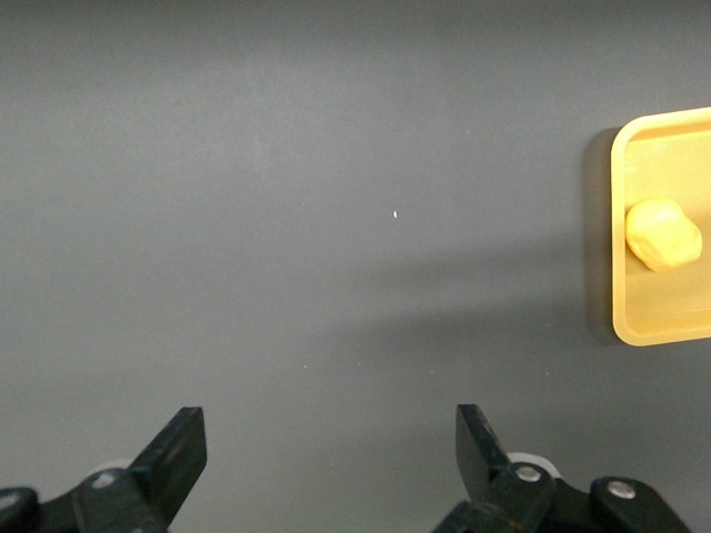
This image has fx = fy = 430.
**Which would the camera see as farther away: the point at (x=106, y=162) or the point at (x=490, y=490)?**
the point at (x=106, y=162)

**How far back from the lens is the point at (x=60, y=113)?**
approximately 18.7 in

**So how far away from us is the point at (x=283, y=444) in this picture?**
approximately 22.2 in

**So how far away from us is the point at (x=246, y=420) in this picture?**
approximately 21.9 in

**What's the camera depth reading for the point at (x=487, y=351)?**
approximately 21.2 in

**Now find how far the point at (x=106, y=162) is from the point at (x=490, y=490).**
approximately 20.8 in

**Is the point at (x=79, y=41) less than 26 in away from where the picture was taken? Write 1 for yes and 0 for no.**
1

